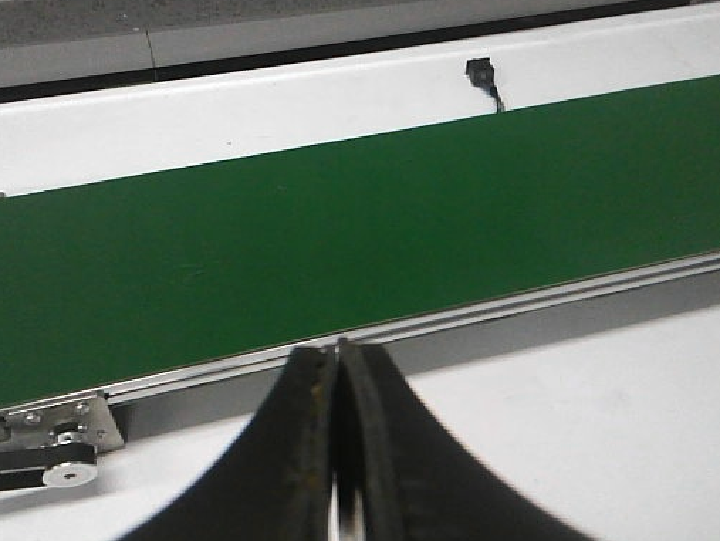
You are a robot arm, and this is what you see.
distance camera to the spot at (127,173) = 54.5 cm
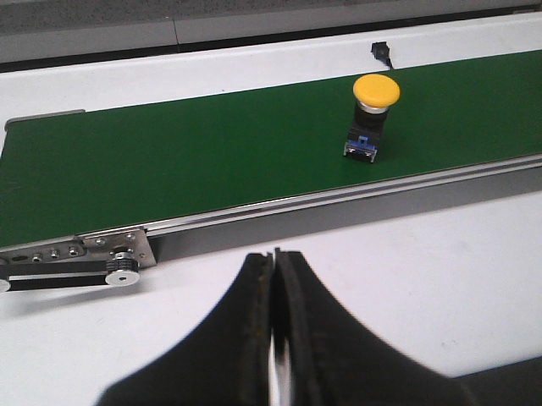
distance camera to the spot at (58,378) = 34.1 cm
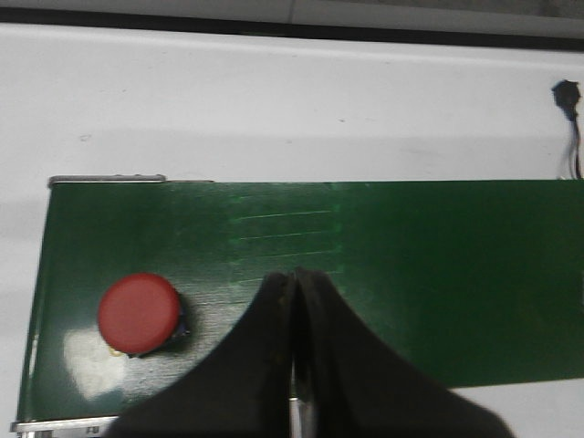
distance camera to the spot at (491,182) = 34.2 cm
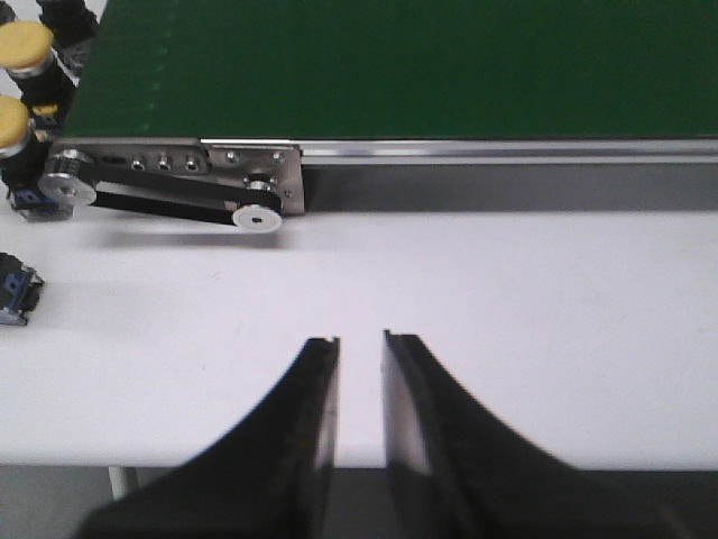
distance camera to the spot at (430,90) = 31.2 cm
